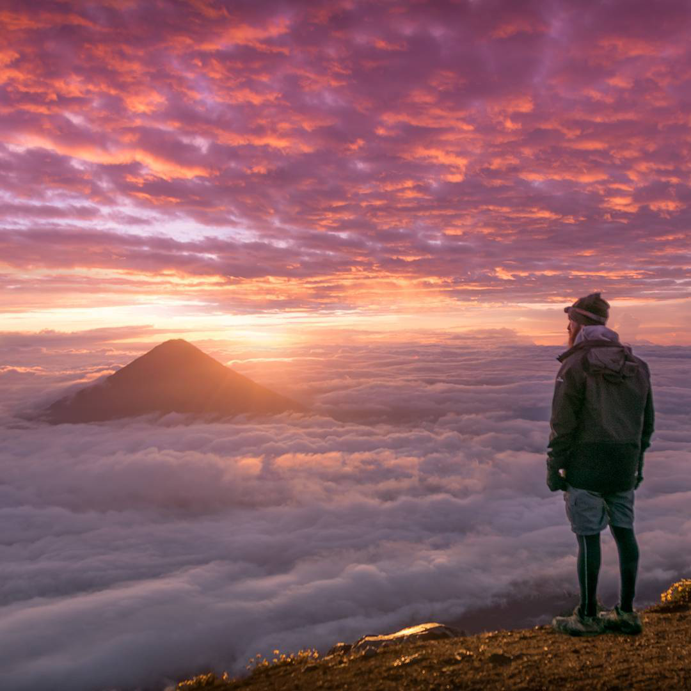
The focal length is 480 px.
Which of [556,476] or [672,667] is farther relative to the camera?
[556,476]

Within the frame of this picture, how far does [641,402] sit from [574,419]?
691mm

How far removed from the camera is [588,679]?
3920mm

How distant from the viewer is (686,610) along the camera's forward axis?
19.6ft

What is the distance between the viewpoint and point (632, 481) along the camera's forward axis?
489cm

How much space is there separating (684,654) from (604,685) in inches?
42.7

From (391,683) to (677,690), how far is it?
2.31 metres

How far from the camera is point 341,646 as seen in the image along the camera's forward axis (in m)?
7.39

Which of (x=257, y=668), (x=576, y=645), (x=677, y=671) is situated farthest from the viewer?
(x=257, y=668)

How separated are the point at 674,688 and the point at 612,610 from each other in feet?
5.29

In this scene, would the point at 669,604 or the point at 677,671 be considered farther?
the point at 669,604

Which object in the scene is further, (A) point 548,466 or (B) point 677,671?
(A) point 548,466

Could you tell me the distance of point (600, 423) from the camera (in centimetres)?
469

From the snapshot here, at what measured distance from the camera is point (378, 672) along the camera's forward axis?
188 inches

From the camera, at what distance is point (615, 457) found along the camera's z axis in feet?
15.6

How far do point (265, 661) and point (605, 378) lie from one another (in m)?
5.32

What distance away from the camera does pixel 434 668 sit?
15.3 ft

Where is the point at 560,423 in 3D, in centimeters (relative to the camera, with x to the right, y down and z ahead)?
(216, 79, 479)

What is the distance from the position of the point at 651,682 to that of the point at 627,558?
1424mm

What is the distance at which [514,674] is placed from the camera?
13.9 ft

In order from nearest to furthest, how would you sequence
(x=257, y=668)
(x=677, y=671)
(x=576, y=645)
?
(x=677, y=671), (x=576, y=645), (x=257, y=668)

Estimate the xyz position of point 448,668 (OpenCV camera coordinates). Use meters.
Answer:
(0.98, 3.08, 4.54)

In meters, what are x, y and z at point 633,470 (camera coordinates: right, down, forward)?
(2.95, 1.28, 4.87)
